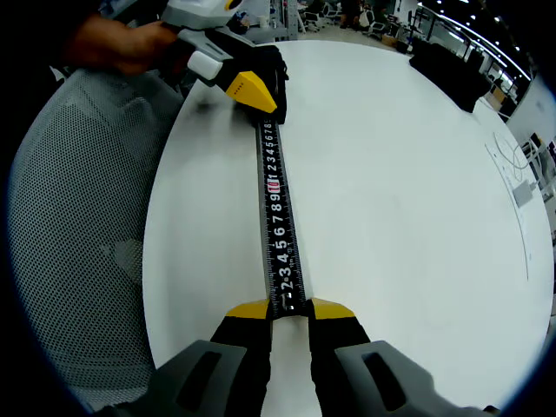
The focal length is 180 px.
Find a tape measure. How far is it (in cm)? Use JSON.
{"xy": [281, 252], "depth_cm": 12.6}
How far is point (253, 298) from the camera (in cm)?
12.7
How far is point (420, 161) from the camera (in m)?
0.169
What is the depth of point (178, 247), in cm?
14.5
